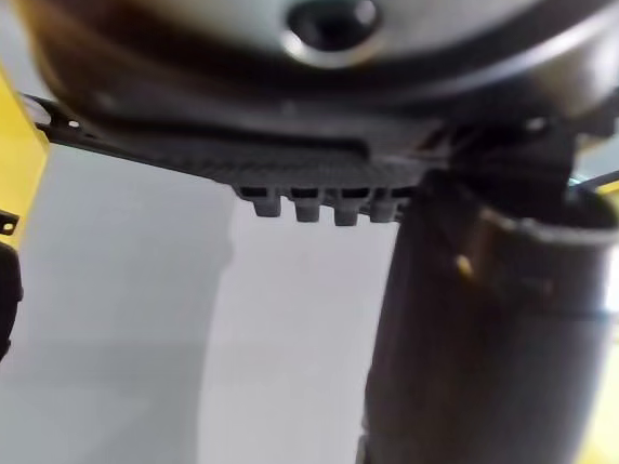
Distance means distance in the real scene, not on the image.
Going straight from point <580, 371> to point <479, 13> covers 5cm.
The camera sees point <554, 347> at a depth of 4cm.
The estimated distance from point <105, 52> to point <494, 332> is 7cm.
The actual distance between point <410, 339> and point <406, 206> is close to 2cm.
The distance from the camera to point <105, 52> is 5cm.
Relative to the camera, point <410, 339> sits at a depth of 5cm.
Point <406, 206> appears at a camera distance of 6cm.
